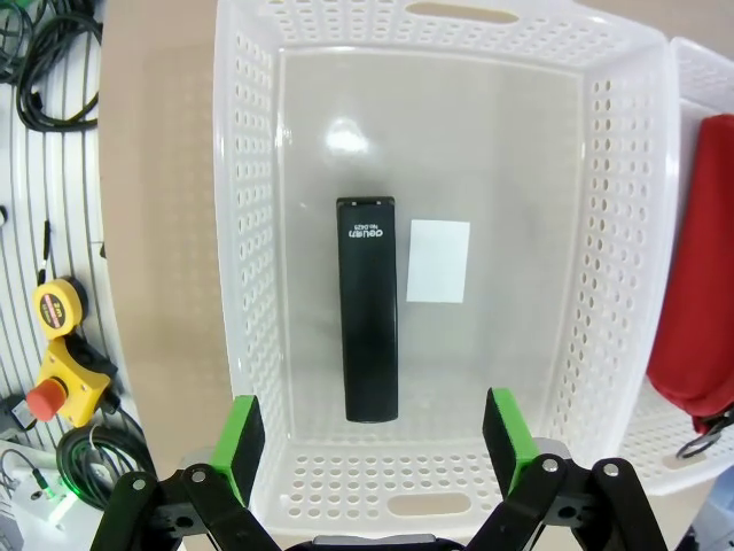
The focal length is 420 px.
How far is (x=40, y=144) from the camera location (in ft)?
1.114

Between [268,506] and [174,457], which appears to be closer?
[268,506]

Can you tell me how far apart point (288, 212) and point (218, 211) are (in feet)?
0.257

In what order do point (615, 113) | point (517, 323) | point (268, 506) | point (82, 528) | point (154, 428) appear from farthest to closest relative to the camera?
point (82, 528) → point (154, 428) → point (517, 323) → point (268, 506) → point (615, 113)

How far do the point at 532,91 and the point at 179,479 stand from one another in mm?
253

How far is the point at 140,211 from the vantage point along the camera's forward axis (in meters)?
0.235

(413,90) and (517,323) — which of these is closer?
(413,90)

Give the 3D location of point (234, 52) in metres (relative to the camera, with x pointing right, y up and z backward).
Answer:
(-0.056, 0.098, -0.150)

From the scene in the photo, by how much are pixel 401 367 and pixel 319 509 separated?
0.105 metres

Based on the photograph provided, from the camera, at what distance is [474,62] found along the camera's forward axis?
0.209 m

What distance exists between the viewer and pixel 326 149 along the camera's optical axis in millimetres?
227

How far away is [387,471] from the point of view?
26.2 cm

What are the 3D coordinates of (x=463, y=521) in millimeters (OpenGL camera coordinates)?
(59, -145, -222)

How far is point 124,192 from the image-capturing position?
23.2cm

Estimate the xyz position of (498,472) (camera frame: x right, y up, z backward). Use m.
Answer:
(0.040, -0.057, -0.114)

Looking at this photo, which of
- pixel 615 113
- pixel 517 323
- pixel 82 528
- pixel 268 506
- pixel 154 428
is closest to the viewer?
pixel 615 113

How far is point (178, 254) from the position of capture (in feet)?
0.800

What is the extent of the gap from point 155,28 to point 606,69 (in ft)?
0.894

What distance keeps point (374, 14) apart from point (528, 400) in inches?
10.30

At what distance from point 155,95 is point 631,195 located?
28.3cm

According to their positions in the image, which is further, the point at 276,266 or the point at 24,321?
the point at 24,321

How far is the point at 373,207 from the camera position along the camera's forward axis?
20.1cm

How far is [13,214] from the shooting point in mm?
358
